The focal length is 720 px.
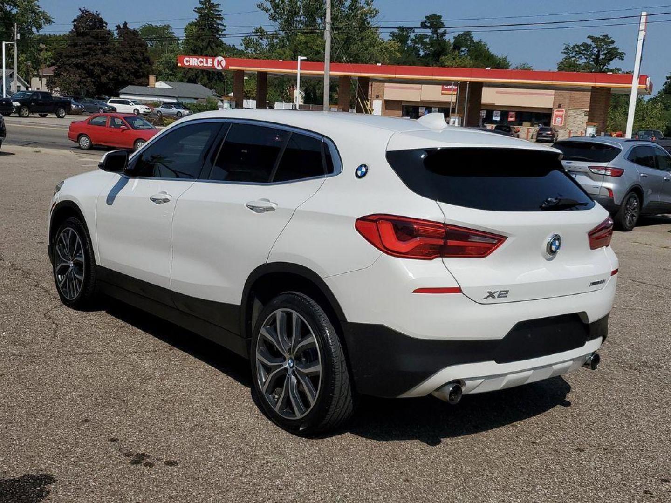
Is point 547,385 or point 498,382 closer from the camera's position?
point 498,382

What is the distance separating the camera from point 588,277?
13.2ft

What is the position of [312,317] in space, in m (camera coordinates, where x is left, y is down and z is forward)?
(0.12, 0.35, 3.79)

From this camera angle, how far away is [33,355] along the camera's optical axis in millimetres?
5039

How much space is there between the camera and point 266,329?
4.13 meters

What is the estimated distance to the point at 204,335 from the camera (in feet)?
15.5

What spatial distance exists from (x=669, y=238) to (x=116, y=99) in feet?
208

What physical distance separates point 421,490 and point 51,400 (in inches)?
90.1

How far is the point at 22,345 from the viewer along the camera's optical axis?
17.2 ft

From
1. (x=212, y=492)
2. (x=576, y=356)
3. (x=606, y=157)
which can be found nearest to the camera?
(x=212, y=492)

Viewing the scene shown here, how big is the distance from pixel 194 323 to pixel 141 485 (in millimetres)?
1527

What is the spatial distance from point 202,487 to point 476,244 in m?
1.76

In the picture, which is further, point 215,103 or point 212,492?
point 215,103

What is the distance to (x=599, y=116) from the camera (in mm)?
50469

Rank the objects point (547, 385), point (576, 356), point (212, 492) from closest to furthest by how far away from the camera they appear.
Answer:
point (212, 492) < point (576, 356) < point (547, 385)

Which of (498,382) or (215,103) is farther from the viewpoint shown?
(215,103)

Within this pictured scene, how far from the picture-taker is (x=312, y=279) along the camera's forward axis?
3795mm

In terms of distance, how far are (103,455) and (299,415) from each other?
3.40ft

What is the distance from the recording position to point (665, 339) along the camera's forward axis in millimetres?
6348

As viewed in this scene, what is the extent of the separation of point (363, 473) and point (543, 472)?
0.95 meters

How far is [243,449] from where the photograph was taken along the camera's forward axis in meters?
3.81

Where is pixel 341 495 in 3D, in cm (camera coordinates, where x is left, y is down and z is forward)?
(-3, 116, 339)

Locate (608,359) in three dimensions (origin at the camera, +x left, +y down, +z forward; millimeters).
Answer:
(-2167, 857, 5703)
